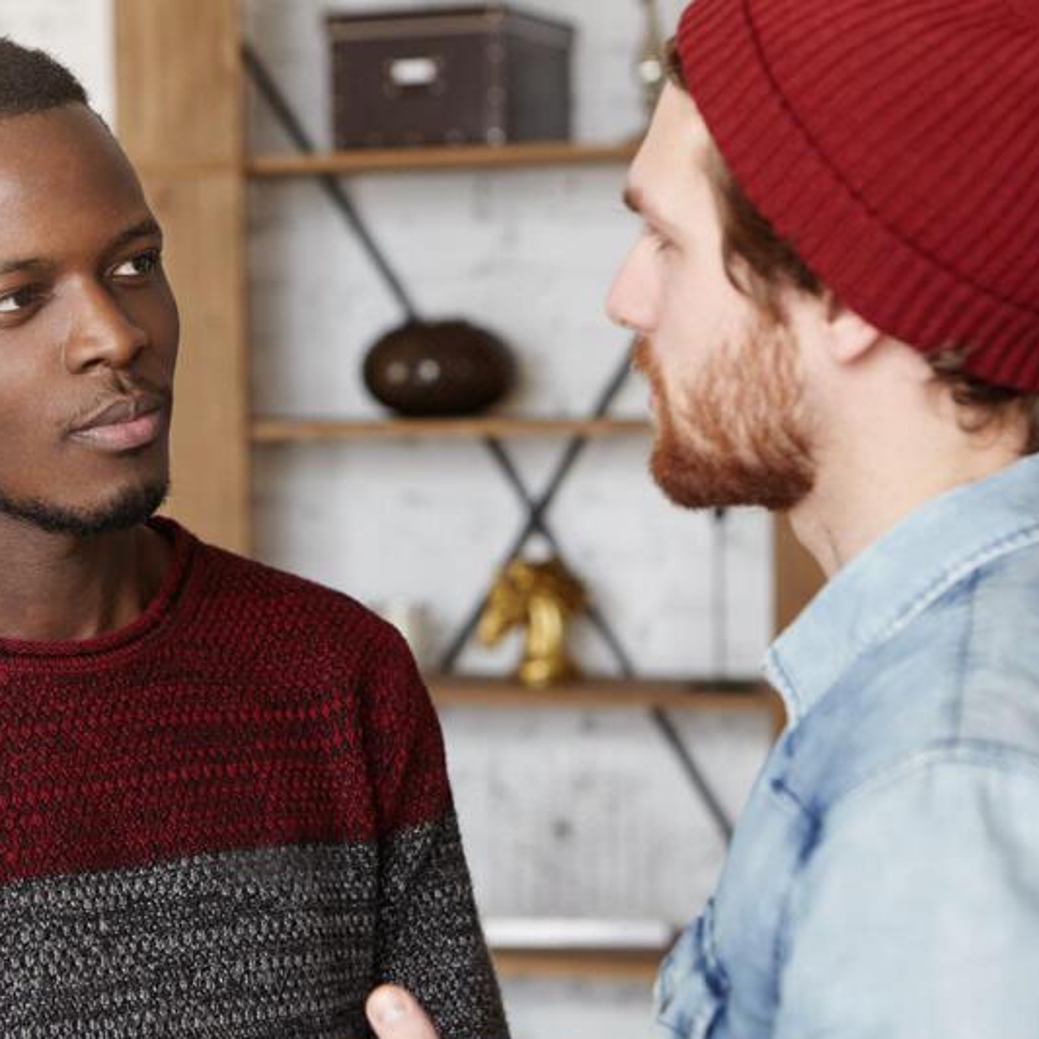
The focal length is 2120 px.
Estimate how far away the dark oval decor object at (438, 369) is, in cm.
383.2
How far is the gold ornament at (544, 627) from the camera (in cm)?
388.3
